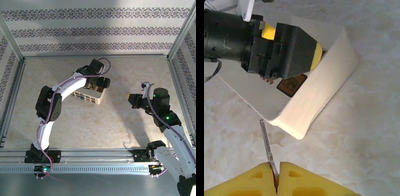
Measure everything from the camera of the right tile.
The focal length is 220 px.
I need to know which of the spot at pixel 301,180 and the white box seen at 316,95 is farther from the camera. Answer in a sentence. When the spot at pixel 301,180 and the white box seen at 316,95 are compared by camera distance, the farther is the white box seen at 316,95.
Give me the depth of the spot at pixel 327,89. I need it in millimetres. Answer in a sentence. From the lens, the spot at pixel 327,89 is about 348mm away.
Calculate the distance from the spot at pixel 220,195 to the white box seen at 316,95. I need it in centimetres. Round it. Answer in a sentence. Measured point to point, the spot at pixel 220,195 and the white box seen at 316,95 are 28cm apart.
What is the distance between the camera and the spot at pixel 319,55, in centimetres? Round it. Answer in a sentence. Along the camera's viewing axis, the spot at pixel 319,55 is 26cm out.
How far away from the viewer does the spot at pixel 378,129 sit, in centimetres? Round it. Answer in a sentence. The spot at pixel 378,129 lies at roughly 32cm from the camera.
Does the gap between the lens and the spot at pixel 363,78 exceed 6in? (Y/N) Y
